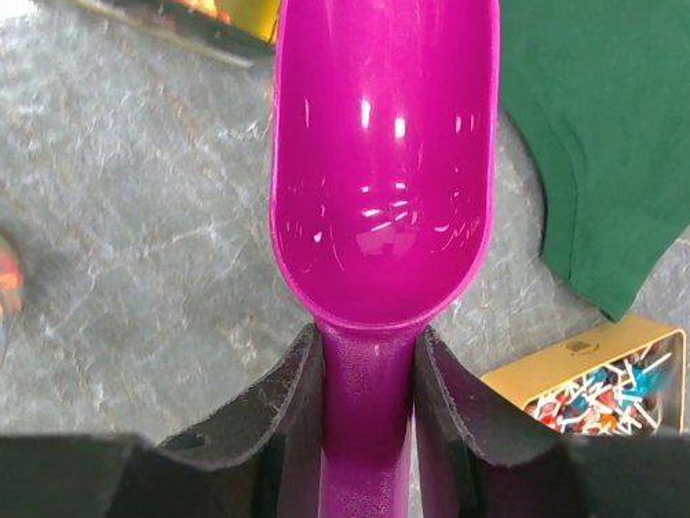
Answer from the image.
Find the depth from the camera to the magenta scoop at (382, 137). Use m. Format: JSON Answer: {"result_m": 0.146}
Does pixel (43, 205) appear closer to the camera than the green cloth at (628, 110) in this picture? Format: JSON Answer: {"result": true}
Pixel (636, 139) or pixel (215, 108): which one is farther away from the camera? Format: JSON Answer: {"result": "pixel (636, 139)"}
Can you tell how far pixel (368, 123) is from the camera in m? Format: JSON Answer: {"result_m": 0.146}
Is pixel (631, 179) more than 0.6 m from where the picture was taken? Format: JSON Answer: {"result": false}
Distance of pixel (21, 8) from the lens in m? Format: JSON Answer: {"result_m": 0.255}
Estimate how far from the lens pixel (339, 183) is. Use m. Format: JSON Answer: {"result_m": 0.148}
